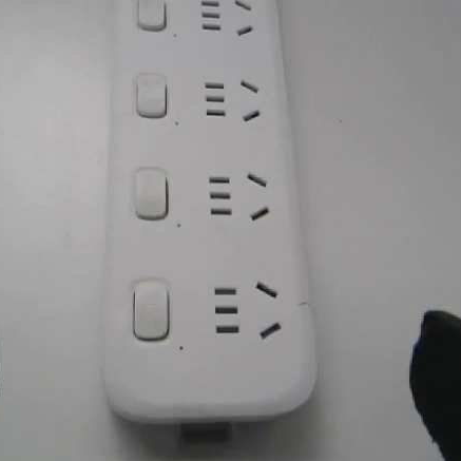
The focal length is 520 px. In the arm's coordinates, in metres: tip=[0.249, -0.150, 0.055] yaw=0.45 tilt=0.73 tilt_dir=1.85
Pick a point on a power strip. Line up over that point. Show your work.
Power strip: pixel (210, 337)
Where the gripper would land: (188, 382)
Error right in the picture ≈ 0.008 m
Error up in the picture ≈ 0.014 m
Picture right, in the arm's axes = (cos(yaw), sin(yaw)) = (cos(0.45), sin(0.45)) = (0.900, 0.435)
Picture up, in the arm's axes = (-sin(yaw), cos(yaw)) = (-0.435, 0.900)
Move = error right * picture right + error up * picture up = 0.008 * (0.900, 0.435) + 0.014 * (-0.435, 0.900) = (0.001, 0.016) m
Target = tip + move = (0.249, -0.150) + (0.001, 0.016) = (0.250, -0.134) m
Distance to move = sqrt(0.001^2 + 0.016^2) = 0.016 m
Lined up before moving (within 0.02 m)? 0.016 < 0.02, so yes
